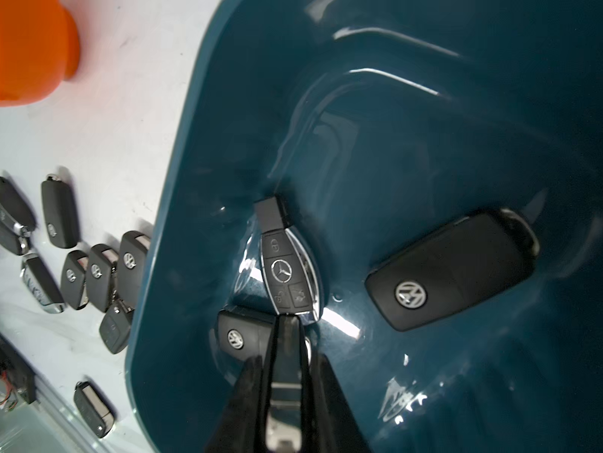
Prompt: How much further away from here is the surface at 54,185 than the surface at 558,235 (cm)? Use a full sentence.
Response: Relative to the camera, the surface at 54,185 is deeper than the surface at 558,235 by 11.6 cm.

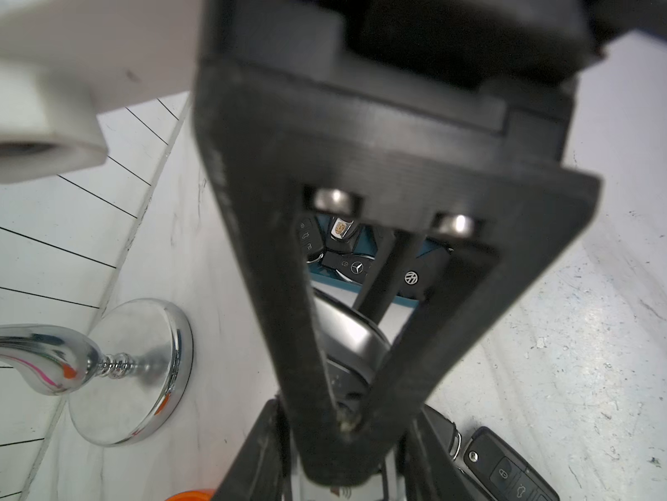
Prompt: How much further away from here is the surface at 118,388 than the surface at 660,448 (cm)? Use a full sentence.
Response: Relative to the camera, the surface at 118,388 is deeper than the surface at 660,448 by 10.8 cm.

